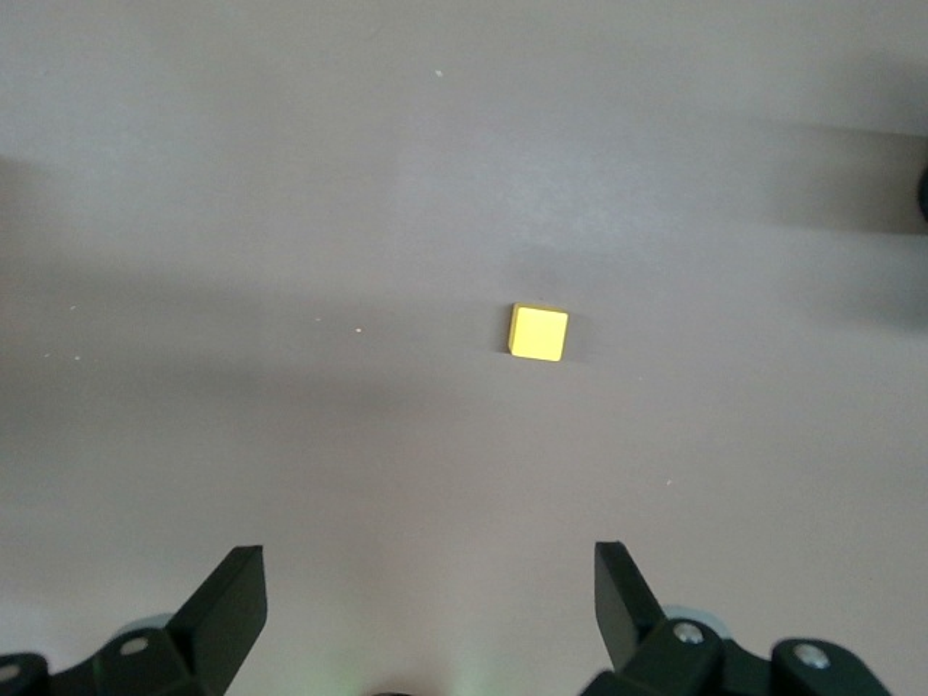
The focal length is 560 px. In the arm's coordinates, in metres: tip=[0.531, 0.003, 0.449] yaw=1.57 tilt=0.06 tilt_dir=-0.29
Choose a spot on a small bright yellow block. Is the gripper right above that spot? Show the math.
Small bright yellow block: at (540, 326)
Going straight down, the gripper lands at: (460, 334)
Offset right in the image ≈ 0.081 m
Offset up in the image ≈ 0.013 m
Image right, in the arm's axes = (cos(yaw), sin(yaw)) = (cos(1.57), sin(1.57)) = (0.001, 1.000)
Image up, in the arm's axes = (-sin(yaw), cos(yaw)) = (-1.000, 0.001)
Move = offset right × image right + offset up × image up = 0.081 × (0.001, 1.000) + 0.013 × (-1.000, 0.001) = (-0.013, 0.081) m
Target = tip + move = (0.531, 0.003) + (-0.013, 0.081) = (0.518, 0.084) m
Distance to move = √((-0.013)² + 0.081²) = 0.082 m
Lined up (within 0.02 m)? 0.082 ≥ 0.02, so no
